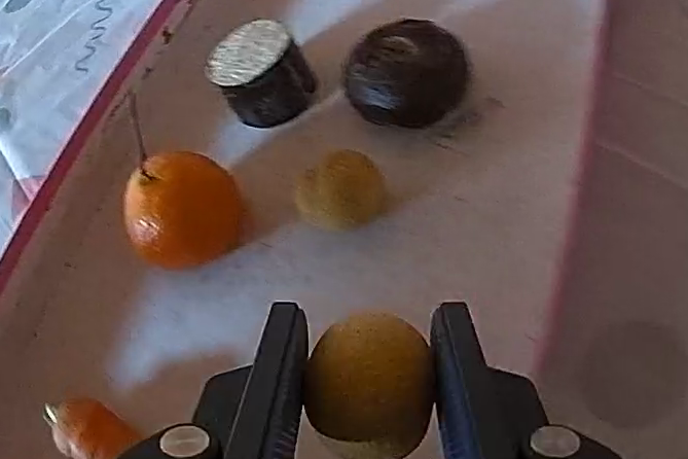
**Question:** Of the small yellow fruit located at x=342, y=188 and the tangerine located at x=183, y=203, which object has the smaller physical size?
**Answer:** the small yellow fruit

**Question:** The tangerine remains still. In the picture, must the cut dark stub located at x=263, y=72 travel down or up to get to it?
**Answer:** down

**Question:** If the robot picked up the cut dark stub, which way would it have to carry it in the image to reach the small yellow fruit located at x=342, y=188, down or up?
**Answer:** down

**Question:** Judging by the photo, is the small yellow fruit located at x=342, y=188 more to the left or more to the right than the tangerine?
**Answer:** right

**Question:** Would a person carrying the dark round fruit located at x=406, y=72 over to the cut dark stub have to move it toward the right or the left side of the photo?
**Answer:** left

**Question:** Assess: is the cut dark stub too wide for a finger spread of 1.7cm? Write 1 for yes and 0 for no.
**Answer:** 1

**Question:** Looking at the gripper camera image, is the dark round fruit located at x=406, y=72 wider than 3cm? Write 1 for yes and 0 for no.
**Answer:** 1

